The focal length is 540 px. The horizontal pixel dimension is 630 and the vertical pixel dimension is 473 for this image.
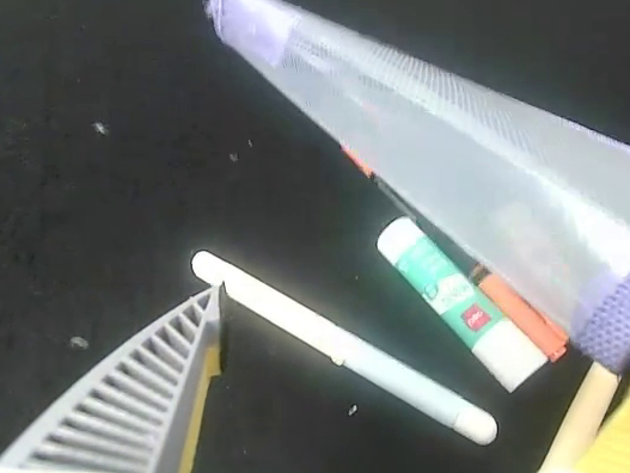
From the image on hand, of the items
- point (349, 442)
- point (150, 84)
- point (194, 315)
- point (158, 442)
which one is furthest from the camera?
point (150, 84)

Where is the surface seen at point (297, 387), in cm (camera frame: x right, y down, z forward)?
(-0.8, 6.5, 23.5)

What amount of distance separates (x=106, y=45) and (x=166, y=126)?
0.242ft

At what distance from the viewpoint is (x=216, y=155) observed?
287 mm

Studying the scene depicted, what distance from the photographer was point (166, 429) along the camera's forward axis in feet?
0.305

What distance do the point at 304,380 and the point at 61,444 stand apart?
0.158 metres

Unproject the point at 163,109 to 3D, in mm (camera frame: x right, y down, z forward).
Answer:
(-85, -71, 299)

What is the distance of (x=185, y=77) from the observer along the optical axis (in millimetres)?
313

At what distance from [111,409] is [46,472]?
0.020 m

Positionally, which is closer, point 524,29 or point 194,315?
point 194,315

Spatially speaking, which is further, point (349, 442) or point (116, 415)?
point (349, 442)

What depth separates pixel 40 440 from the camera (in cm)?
8.4

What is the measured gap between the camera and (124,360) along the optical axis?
0.347 feet

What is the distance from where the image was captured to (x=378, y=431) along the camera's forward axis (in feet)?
0.738

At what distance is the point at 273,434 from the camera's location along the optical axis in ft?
0.741

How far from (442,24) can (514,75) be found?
6.2 cm

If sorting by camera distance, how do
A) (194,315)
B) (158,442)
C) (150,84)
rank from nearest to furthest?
(158,442), (194,315), (150,84)

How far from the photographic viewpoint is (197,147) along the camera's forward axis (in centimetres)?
28.8

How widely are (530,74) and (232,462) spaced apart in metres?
0.265

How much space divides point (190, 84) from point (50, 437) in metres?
0.256

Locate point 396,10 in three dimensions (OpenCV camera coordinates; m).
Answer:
(0.054, -0.151, 0.363)

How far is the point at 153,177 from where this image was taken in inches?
10.82

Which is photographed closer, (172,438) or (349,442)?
(172,438)
